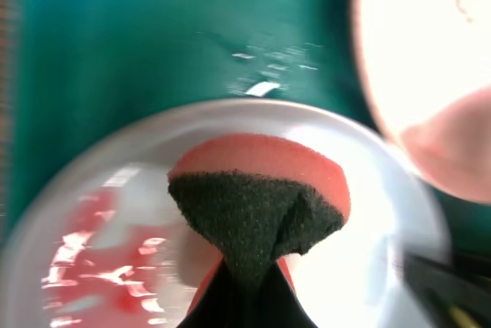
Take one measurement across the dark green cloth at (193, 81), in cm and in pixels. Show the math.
True size ≈ 13.7 cm
Edge pixels: (10, 120), (351, 49)
Apparent size = √((351 − 10)² + (120 − 49)²) = 348 px
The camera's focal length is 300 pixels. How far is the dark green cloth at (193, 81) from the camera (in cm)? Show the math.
Depth = focal length × true size ÷ apparent size = 300 × 13.7 ÷ 348 = 11.8 cm
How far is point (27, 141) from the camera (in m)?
0.112
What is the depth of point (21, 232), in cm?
12.0
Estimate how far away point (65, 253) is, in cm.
12.4
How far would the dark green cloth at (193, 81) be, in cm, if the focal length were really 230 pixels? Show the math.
Depth = focal length × true size ÷ apparent size = 230 × 13.7 ÷ 348 = 9.1 cm
